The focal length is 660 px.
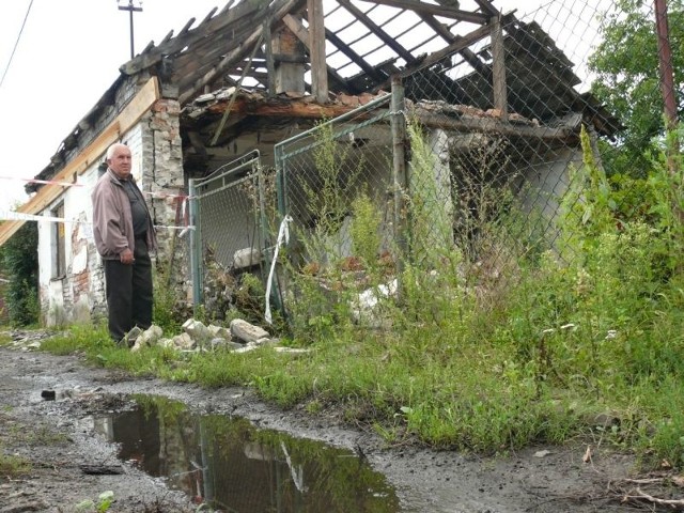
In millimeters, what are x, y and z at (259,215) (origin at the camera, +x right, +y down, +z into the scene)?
(-879, -437, 7055)

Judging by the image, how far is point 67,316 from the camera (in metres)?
12.3

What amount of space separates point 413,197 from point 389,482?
197 centimetres

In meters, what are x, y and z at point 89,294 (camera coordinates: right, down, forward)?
(-3.99, 0.60, 10.48)

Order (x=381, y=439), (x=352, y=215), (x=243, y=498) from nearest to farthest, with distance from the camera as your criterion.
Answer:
(x=243, y=498) < (x=381, y=439) < (x=352, y=215)

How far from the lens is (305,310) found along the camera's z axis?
4840mm

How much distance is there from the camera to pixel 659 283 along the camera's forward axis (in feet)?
8.92

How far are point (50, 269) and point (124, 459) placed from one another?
12.3 meters

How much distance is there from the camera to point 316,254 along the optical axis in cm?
449

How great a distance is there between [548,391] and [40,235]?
47.4 feet

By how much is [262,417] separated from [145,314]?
358 cm

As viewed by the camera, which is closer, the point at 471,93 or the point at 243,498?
the point at 243,498

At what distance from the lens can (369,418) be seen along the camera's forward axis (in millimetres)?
2895

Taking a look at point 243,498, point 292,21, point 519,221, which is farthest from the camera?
point 292,21

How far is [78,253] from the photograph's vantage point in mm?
11164

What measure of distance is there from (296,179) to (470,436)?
12.1 ft

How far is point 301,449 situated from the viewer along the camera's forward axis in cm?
264

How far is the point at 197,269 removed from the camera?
7.46m

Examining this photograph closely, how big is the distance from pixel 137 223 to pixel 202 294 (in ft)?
4.65

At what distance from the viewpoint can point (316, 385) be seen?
11.0 ft

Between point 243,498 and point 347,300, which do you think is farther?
point 347,300

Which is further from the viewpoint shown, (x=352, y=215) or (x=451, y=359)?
(x=352, y=215)

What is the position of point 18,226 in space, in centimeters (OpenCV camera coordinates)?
(-628, -59, 1291)
